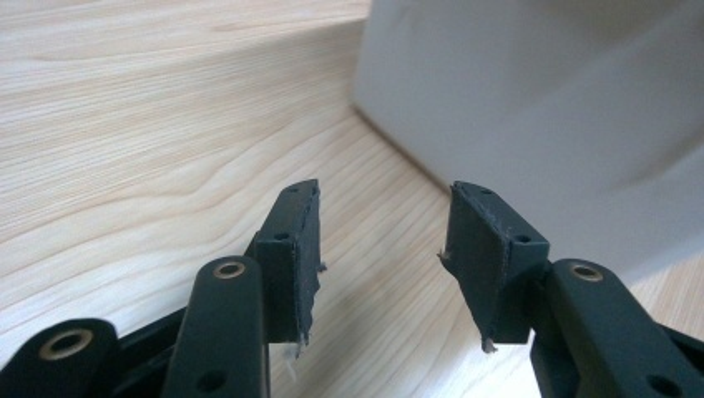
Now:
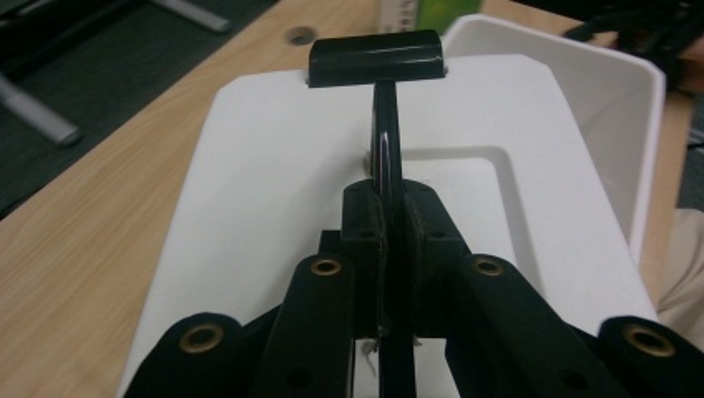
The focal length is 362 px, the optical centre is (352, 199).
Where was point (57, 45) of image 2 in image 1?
out of view
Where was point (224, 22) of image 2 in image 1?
out of view
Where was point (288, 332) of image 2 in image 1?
on the gripper
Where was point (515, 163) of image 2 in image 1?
out of view
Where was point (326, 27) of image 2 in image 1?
out of view
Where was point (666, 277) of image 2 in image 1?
out of view
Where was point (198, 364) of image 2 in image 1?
on the gripper
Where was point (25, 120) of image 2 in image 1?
out of view
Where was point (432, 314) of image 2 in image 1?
on the gripper
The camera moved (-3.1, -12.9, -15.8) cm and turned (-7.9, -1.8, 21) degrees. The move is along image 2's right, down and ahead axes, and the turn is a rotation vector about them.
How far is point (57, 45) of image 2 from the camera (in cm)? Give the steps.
Same point in image 1: out of view, so can't triangulate
Estimated depth ≈ 152.7 cm
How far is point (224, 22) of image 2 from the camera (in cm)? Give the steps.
Same point in image 1: out of view, so can't triangulate
Estimated depth ≈ 154.3 cm
